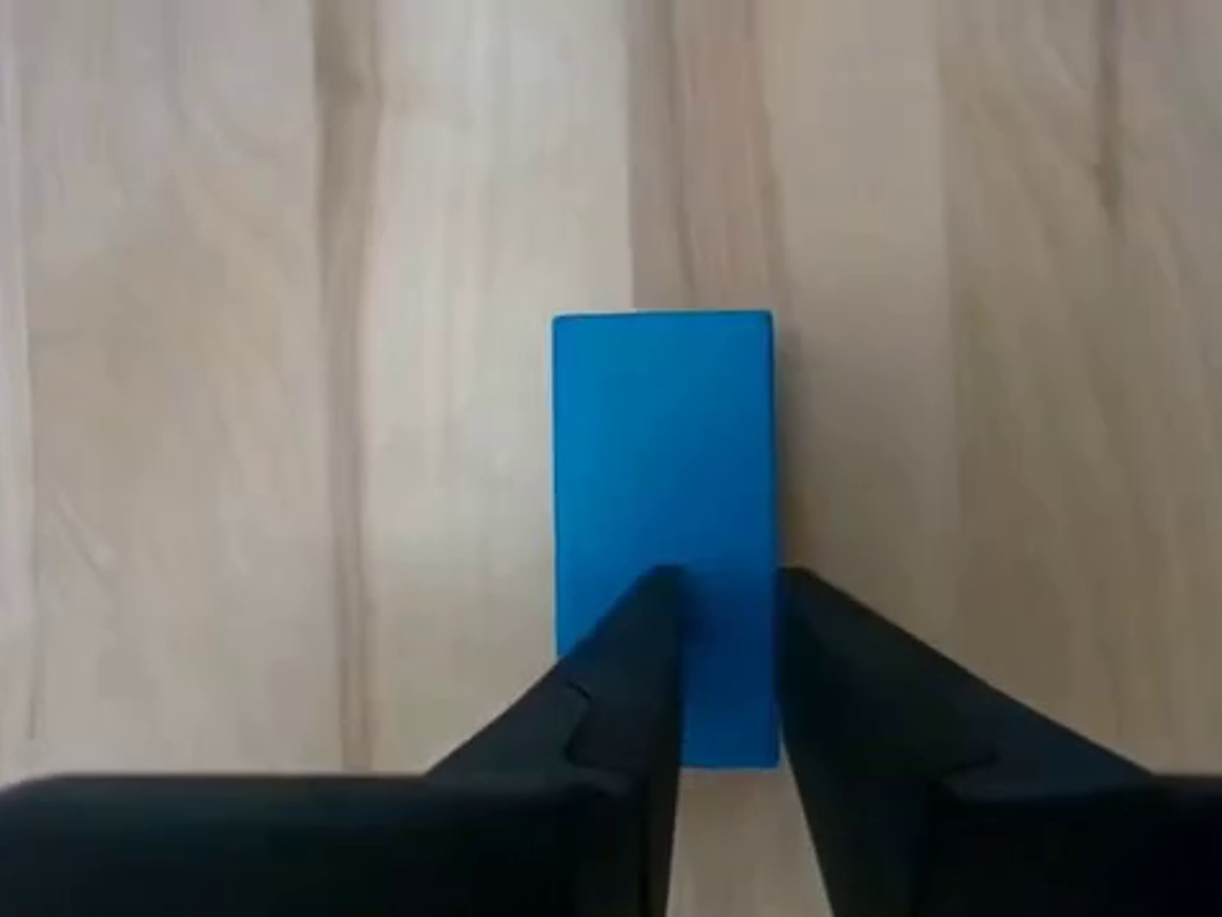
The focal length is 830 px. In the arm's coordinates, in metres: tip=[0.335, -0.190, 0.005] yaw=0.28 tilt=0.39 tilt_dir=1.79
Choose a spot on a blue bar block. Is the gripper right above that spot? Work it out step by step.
Blue bar block: pixel (663, 515)
Spot straight below the gripper: (720, 615)
Offset right in the image ≈ -0.008 m
Offset up in the image ≈ 0.014 m
Image right, in the arm's axes = (cos(yaw), sin(yaw)) = (cos(0.28), sin(0.28)) = (0.961, 0.276)
Image up, in the arm's axes = (-sin(yaw), cos(yaw)) = (-0.276, 0.961)
Move = offset right × image right + offset up × image up = -0.008 × (0.961, 0.276) + 0.014 × (-0.276, 0.961) = (-0.012, 0.011) m
New position = tip + move = (0.335, -0.190) + (-0.012, 0.011) = (0.323, -0.179) m
Distance to move = √((-0.012)² + 0.011²) = 0.016 m
Lined up (within 0.02 m)? 0.016 < 0.02, so yes
